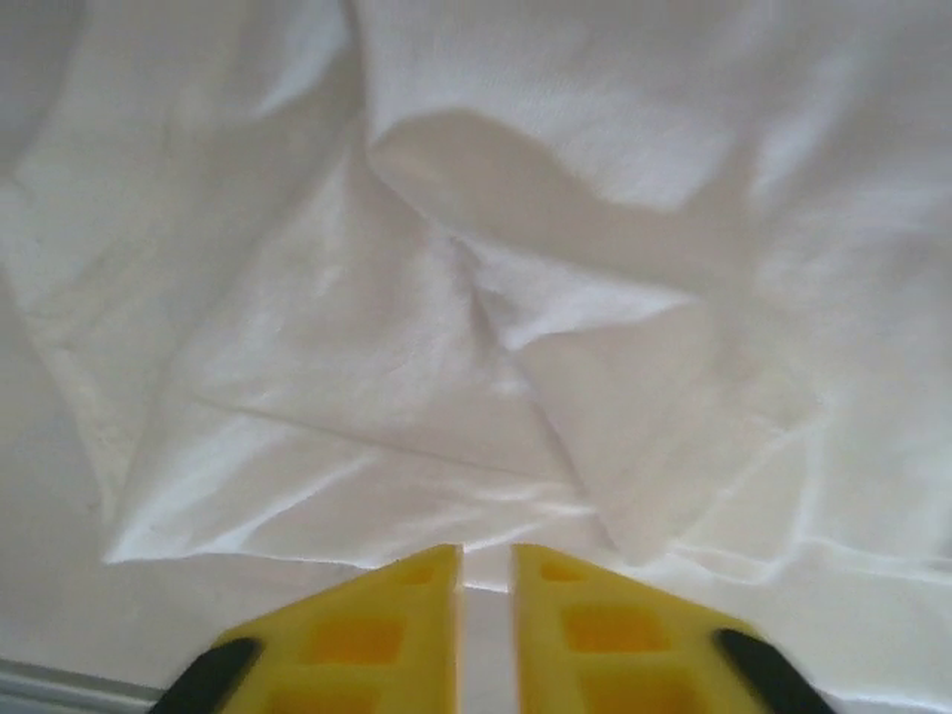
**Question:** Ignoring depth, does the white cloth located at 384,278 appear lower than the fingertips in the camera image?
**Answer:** No.

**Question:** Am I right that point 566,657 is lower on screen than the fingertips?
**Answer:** Yes.

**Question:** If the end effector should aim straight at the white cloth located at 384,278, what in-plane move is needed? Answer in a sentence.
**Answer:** In its own frame, the gripper should go toward the white cloth located at 384,278 by 2.3cm left and 3.1cm up.

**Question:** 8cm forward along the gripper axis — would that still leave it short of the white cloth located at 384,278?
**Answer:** No.

